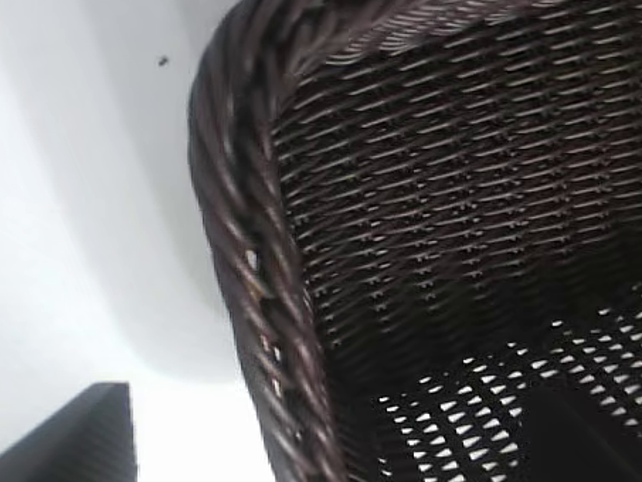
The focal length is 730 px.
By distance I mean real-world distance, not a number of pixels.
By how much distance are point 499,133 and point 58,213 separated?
15.4 cm

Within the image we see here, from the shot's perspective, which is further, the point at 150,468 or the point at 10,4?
the point at 150,468

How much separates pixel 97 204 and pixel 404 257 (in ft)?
0.356

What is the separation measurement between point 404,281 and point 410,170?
41mm

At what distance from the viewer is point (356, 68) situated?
24.5 cm

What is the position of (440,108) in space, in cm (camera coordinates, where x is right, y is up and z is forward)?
(4.2, 4.6, 25.7)

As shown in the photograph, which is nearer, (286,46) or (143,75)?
(286,46)

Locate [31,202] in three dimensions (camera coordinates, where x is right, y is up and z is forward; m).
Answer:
(-0.089, 0.012, 0.228)

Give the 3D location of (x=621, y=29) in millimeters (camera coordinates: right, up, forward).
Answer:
(110, 78, 271)

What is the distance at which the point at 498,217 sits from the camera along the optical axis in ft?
0.903

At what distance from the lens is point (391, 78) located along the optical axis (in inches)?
9.83

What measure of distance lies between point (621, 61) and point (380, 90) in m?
0.096

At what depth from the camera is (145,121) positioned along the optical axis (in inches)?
9.14

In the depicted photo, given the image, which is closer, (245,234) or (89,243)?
(245,234)

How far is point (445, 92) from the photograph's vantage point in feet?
0.842

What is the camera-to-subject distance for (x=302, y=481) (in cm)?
15.6

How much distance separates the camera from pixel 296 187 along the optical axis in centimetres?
24.8

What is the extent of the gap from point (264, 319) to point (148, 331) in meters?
0.118

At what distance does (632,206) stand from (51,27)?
22.1 cm

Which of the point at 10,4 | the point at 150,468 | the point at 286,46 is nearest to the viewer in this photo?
the point at 286,46

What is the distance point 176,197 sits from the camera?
24.1cm

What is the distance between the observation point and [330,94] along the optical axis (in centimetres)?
24.5

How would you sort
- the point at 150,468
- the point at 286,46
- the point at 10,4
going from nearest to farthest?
the point at 286,46 → the point at 10,4 → the point at 150,468
